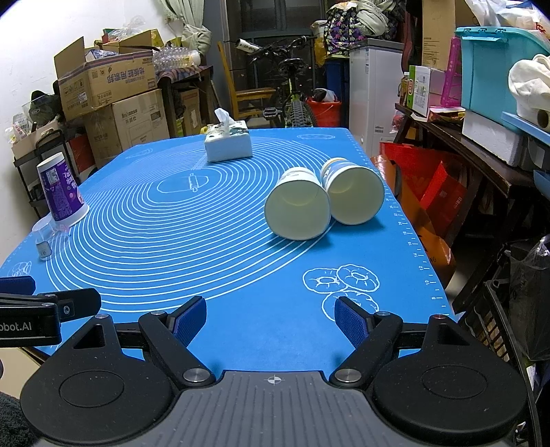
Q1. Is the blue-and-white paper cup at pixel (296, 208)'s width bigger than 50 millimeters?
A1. yes

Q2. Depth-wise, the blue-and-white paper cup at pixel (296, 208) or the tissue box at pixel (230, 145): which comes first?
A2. The closer one is the blue-and-white paper cup.

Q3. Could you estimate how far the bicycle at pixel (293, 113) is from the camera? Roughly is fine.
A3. Maybe 80 centimeters.

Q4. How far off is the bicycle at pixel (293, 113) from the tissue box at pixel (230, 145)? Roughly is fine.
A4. Around 45 centimeters, point to point.

